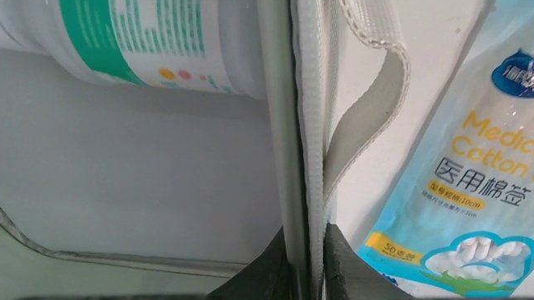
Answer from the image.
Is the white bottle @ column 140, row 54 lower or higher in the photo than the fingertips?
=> higher
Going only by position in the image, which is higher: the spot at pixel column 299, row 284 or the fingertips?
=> the fingertips
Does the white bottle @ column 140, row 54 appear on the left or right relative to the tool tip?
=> left
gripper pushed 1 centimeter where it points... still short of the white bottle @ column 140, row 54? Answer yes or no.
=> yes
